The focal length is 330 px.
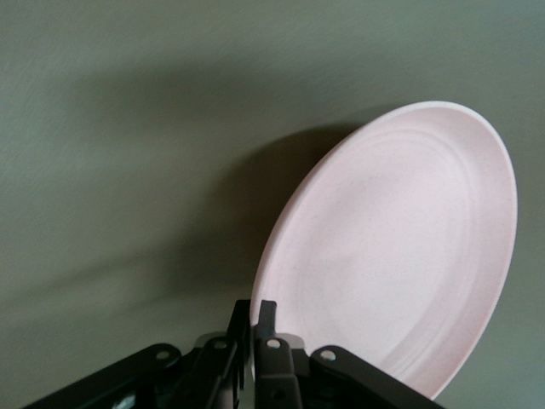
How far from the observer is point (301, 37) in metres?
0.17

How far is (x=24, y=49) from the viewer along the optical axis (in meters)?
0.13

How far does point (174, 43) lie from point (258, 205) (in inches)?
3.46

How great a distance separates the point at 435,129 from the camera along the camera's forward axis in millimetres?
171

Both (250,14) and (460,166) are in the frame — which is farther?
(460,166)

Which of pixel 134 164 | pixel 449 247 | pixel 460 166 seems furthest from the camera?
pixel 449 247

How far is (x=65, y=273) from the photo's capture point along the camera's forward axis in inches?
6.18

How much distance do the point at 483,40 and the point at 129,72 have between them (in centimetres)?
20.8

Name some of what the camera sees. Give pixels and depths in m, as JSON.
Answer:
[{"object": "pink plate", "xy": [400, 248], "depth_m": 0.198}]

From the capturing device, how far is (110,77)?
0.14m

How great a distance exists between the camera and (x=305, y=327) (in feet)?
0.59

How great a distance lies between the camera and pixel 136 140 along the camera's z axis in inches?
6.00

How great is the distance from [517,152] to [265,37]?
0.669 feet

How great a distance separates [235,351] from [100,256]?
3.43 inches

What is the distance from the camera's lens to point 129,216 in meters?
0.16

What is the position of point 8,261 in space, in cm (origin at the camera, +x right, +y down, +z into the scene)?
(-12.0, 2.4, 14.7)

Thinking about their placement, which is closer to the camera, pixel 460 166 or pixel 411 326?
pixel 460 166

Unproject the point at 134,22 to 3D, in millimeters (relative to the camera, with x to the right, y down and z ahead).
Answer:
(-60, -79, 140)
